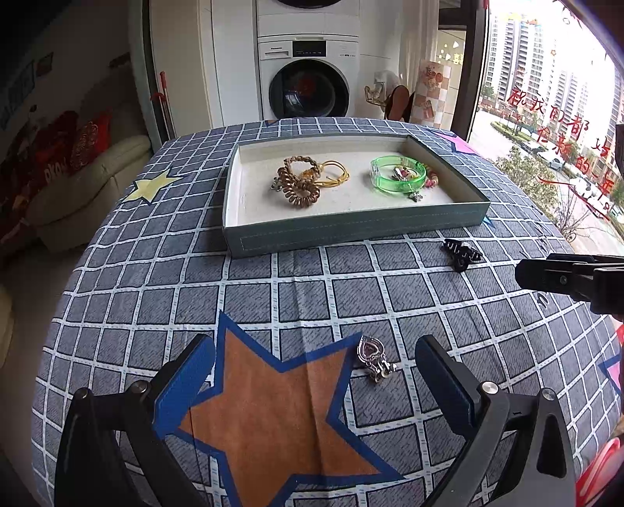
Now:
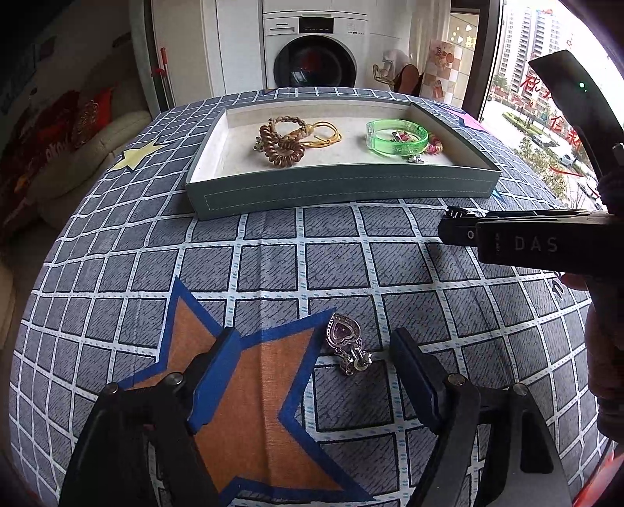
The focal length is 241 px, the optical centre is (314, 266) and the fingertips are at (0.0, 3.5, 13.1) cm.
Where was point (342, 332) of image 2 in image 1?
[369, 349]
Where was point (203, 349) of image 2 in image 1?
[256, 372]
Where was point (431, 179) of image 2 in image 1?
[430, 216]
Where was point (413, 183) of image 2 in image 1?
[415, 221]
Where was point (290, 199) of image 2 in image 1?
[314, 240]
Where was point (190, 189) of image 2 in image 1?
[227, 232]
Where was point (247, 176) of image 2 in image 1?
[278, 222]
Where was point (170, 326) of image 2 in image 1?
[222, 354]
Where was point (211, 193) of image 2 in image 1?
[246, 236]
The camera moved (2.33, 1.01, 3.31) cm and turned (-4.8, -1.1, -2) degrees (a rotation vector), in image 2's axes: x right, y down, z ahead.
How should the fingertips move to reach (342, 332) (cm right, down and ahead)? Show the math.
In image 1: (369, 349)
Lens distortion: too large to triangulate
Depth ≈ 12.1 cm
Right of the camera = (x − centre x) × depth / focal length = (342 − 314) × 12.1 / 241 = 1.4 cm
Down from the camera = (y − centre y) × depth / focal length = (332 − 266) × 12.1 / 241 = 3.3 cm
Offset = (right, down, depth) − fingertips = (1.4, 3.3, 12.1) − (0.0, 3.5, 13.1) = (1.4, -0.2, -1.0) cm
If I closed now, would that point be between the fingertips? yes
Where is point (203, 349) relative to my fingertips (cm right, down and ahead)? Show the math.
In image 1: (256, 372)
Lens distortion: too large to triangulate
Depth ≈ 11.6 cm
Right of the camera ≈ -6.0 cm
Down from the camera ≈ 4.5 cm
Offset = (right, down, depth) − fingertips = (-6.0, 4.5, 11.6) − (0.0, 3.5, 13.1) = (-6.0, 1.0, -1.5) cm
If I closed now, would that point be between the fingertips? no
